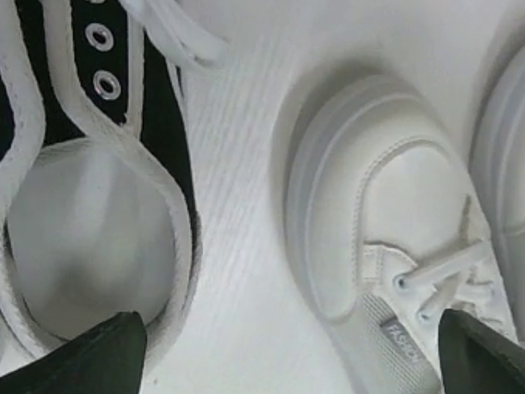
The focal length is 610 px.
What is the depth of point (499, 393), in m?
0.105
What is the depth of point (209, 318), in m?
0.300
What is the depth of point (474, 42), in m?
0.293
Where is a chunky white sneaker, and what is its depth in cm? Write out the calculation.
Position in the image: (389, 241)
Endpoints: (330, 333), (491, 253)
Size in the image = √((491 − 330)² + (333 − 253)²) = 180 px
Physical size ≈ 8.4 cm
Distance from the camera = focal length × physical size / size in the image = 610 × 8.4 / 180 = 28.5 cm
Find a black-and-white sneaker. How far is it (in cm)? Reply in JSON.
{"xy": [48, 34], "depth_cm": 16.2}
